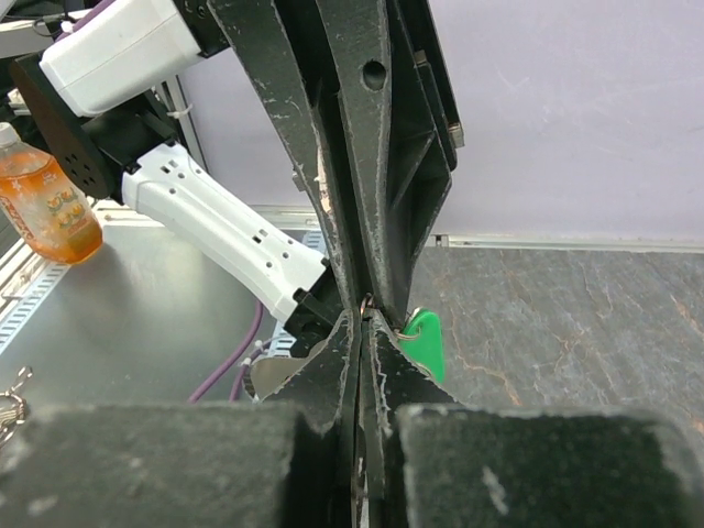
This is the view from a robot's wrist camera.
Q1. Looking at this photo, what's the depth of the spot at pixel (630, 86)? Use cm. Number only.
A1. 57.6

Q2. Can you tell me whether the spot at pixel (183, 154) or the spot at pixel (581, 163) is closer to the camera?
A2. spot at pixel (183, 154)

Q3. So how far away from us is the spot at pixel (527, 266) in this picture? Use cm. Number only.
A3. 64.4

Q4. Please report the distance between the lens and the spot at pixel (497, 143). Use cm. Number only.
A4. 65.4

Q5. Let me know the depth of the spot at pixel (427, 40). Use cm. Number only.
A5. 17.8

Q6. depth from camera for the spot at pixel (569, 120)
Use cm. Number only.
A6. 61.7

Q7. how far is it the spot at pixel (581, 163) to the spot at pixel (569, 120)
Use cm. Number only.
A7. 7.1

